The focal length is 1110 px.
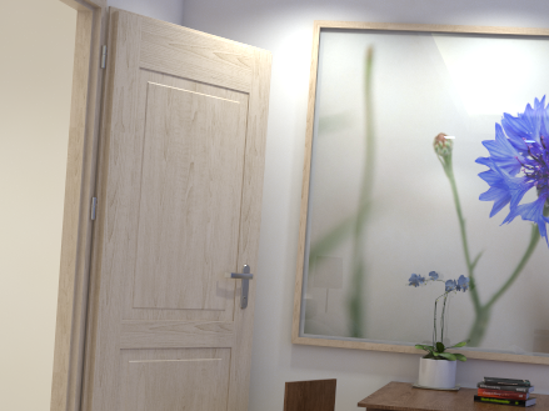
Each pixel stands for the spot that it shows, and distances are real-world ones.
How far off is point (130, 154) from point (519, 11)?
1.82 m

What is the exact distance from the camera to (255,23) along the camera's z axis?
5.15m

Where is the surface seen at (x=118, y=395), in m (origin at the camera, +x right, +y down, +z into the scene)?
(-0.61, 0.75, 4.38)

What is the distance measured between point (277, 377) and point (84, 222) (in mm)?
1248

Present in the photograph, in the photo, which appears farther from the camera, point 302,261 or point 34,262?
point 34,262

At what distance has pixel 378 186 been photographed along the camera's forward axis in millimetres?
4951

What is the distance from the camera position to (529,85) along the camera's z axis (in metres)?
4.82

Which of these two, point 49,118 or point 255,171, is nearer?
point 255,171

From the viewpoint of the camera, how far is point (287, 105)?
200 inches

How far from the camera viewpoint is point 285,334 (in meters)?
5.02

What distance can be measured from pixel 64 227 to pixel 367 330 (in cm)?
144

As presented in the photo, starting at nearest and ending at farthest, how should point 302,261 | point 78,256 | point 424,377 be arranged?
point 78,256, point 424,377, point 302,261

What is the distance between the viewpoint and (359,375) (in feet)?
16.1

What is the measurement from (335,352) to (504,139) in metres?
1.21

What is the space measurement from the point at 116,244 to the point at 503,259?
1.67m

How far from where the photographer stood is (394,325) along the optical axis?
489cm

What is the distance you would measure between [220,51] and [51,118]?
41.1 inches

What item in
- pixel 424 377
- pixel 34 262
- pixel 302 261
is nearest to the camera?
pixel 424 377

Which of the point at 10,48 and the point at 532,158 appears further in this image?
the point at 10,48

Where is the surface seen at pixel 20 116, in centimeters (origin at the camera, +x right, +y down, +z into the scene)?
(-119, -41, 539)

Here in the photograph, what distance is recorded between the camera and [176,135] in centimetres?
458

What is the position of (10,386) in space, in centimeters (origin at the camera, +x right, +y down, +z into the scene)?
(-124, 86, 531)

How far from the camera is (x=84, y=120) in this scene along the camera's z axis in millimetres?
4301
